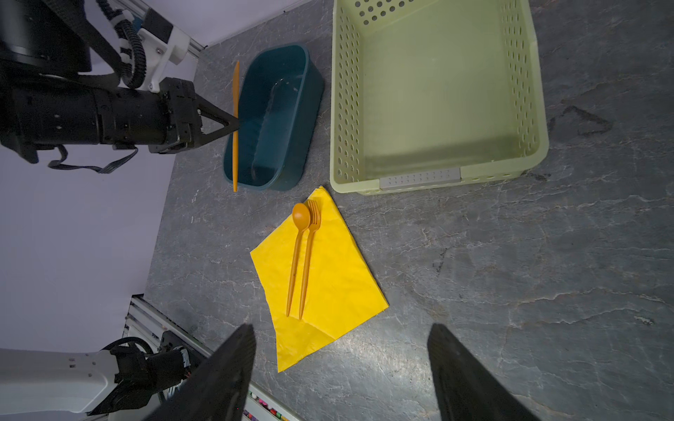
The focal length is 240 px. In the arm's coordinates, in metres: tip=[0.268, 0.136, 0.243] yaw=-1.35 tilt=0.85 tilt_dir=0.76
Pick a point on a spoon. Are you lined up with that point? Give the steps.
Spoon: at (297, 248)
Spot straight below the gripper: (433, 286)
Offset right in the picture ~ -0.208 m
Offset up in the picture ~ 0.049 m
Picture right, in the arm's axes = (cos(yaw), sin(yaw)) = (cos(-1.35), sin(-1.35)) = (0.219, -0.976)
Picture up, in the arm's axes = (-sin(yaw), cos(yaw)) = (0.976, 0.219)
Move = offset right * picture right + offset up * picture up = -0.208 * (0.219, -0.976) + 0.049 * (0.976, 0.219) = (0.002, 0.214) m
Target = tip + move = (0.268, 0.136) + (0.002, 0.214) = (0.270, 0.350) m
Distance to move = sqrt(0.002**2 + 0.214**2) = 0.214 m
Lined up (within 0.02 m)? 0.214 >= 0.02, so no
